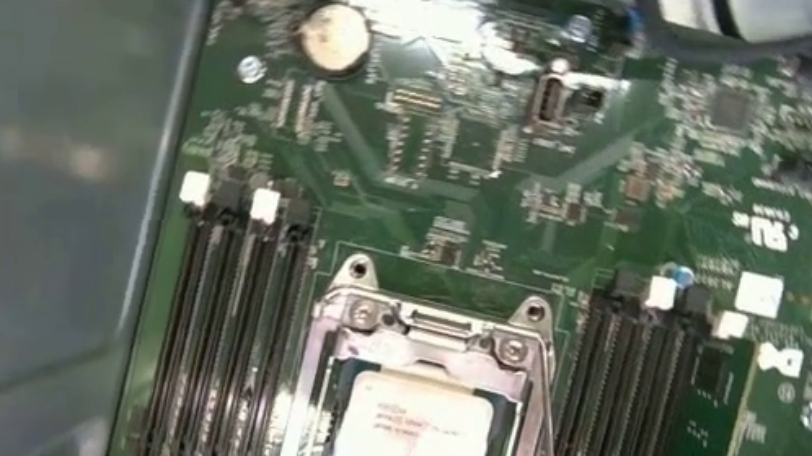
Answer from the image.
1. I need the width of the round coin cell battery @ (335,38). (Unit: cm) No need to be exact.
2 centimetres
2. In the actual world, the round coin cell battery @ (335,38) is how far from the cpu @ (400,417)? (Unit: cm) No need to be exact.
12 centimetres
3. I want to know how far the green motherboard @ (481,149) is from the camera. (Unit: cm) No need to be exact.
20 centimetres
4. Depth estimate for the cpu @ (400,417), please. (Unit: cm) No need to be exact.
19 centimetres
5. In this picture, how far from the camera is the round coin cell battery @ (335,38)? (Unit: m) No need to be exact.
0.19 metres
